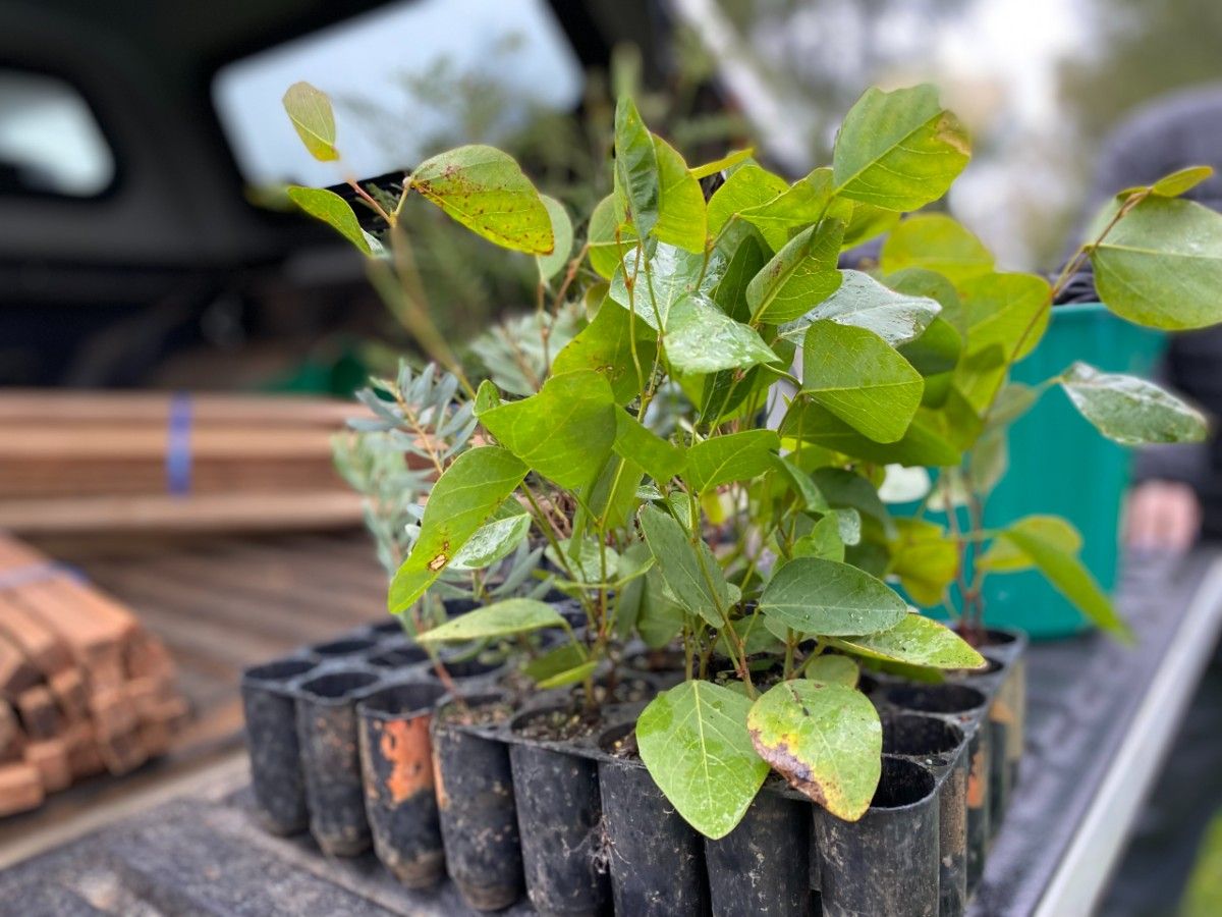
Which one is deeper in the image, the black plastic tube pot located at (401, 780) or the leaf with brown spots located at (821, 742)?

the black plastic tube pot

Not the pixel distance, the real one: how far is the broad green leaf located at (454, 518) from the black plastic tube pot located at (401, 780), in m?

0.254 m

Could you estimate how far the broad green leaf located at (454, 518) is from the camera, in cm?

55.6 cm

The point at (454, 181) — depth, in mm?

560 mm

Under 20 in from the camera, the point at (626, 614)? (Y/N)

N

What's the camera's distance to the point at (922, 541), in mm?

747 mm

